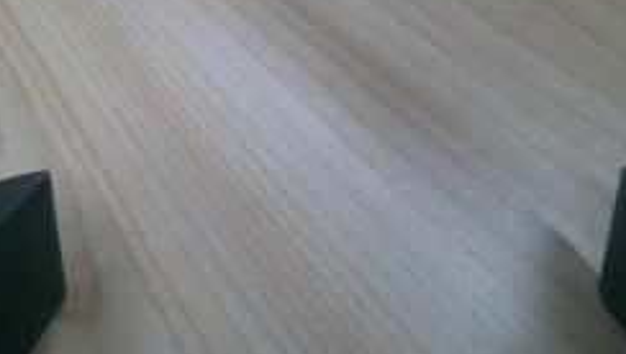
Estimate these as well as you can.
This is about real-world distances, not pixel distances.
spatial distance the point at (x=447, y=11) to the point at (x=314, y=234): 59 millimetres.
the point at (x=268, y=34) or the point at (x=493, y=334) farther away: The point at (x=268, y=34).
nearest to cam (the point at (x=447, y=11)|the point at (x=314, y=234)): The point at (x=314, y=234).
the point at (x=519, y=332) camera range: 94 millimetres.
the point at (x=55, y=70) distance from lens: 109 millimetres.
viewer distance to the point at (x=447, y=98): 112 millimetres.
